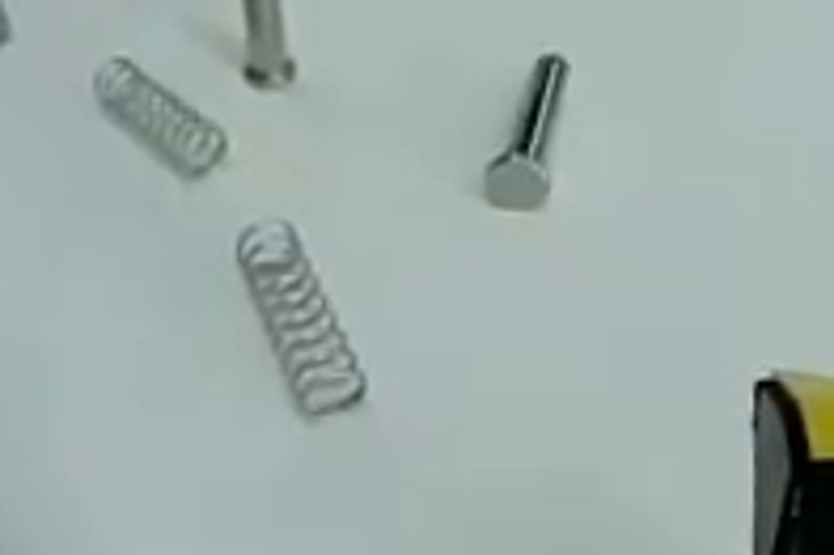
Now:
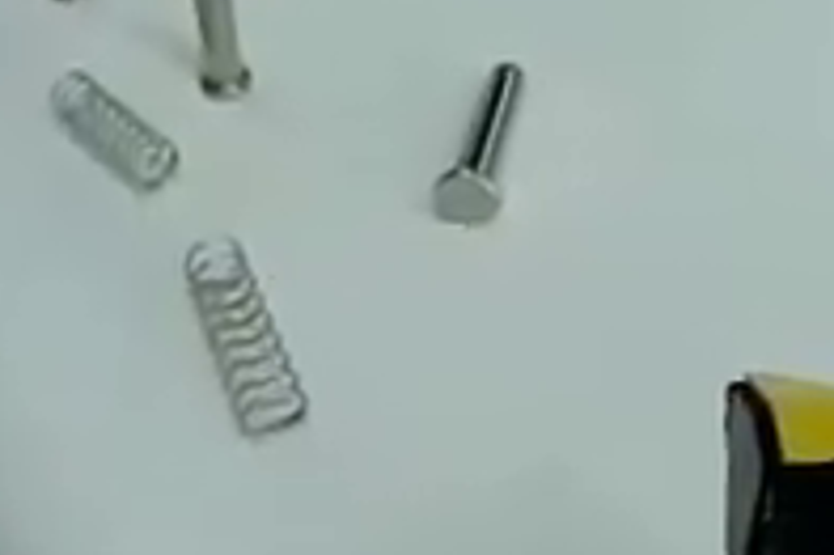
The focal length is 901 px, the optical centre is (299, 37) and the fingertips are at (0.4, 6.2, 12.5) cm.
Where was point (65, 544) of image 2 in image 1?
[57, 541]
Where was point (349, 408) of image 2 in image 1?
[403, 391]
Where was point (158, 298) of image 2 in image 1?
[207, 282]
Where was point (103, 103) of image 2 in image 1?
[148, 90]
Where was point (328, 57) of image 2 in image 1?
[371, 50]
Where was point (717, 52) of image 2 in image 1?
[748, 51]
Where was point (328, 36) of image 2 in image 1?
[370, 30]
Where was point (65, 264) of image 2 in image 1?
[111, 249]
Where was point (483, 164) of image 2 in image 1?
[532, 151]
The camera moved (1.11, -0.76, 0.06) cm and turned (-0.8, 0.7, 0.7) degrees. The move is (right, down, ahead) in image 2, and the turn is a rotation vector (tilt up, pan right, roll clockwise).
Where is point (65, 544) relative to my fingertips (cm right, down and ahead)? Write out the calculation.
Same point in image 1: (57, 541)
Lens distortion: too large to triangulate
Depth by eye ≈ 16.3 cm
Right of the camera ≈ -4.9 cm
Down from the camera ≈ 10.7 cm
From the fingertips = (right, down, depth) - fingertips = (-4.9, 10.7, 16.3) - (0.4, 6.2, 12.5) = (-5.3, 4.5, 3.8) cm
Is that point where the fingertips would close? no
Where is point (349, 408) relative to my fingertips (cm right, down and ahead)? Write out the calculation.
Same point in image 1: (403, 391)
Lens distortion: too large to triangulate
Depth by eye ≈ 19.1 cm
Right of the camera ≈ 1.1 cm
Down from the camera ≈ 8.4 cm
From the fingertips = (right, down, depth) - fingertips = (1.1, 8.4, 19.1) - (0.4, 6.2, 12.5) = (0.7, 2.2, 6.6) cm
Is that point where the fingertips would close? no
